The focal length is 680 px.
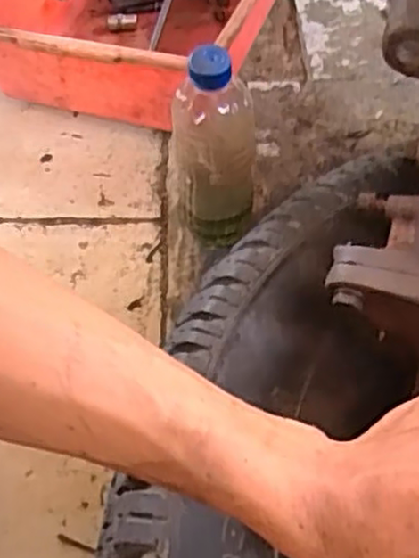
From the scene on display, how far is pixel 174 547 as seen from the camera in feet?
1.21

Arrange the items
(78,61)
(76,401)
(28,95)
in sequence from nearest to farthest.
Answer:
(76,401) < (78,61) < (28,95)

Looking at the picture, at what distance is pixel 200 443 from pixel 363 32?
0.71m

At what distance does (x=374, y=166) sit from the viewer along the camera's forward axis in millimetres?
536

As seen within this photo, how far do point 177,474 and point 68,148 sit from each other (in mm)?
552

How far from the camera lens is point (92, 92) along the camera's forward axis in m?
0.70

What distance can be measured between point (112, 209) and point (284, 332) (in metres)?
0.33

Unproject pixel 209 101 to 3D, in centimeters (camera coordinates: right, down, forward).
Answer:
(0.0, -13.4, 50.0)

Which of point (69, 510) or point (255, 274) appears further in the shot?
point (69, 510)

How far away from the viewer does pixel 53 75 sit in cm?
70.4

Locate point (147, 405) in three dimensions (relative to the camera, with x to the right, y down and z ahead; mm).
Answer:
(-25, 49, 282)

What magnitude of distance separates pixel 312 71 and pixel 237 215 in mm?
281

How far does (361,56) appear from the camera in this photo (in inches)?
32.72

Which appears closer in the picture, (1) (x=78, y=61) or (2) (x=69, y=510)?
(2) (x=69, y=510)

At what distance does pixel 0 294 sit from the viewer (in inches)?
10.41

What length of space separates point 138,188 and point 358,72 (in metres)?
0.31

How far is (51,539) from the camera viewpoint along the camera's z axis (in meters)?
0.57

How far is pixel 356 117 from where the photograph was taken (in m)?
0.77

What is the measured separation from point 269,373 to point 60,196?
382 mm

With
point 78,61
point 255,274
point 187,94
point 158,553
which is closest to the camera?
point 158,553

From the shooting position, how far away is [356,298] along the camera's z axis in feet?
1.22

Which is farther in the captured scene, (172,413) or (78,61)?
(78,61)

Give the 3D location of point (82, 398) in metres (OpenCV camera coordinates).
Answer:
(-0.050, 0.046, 0.276)
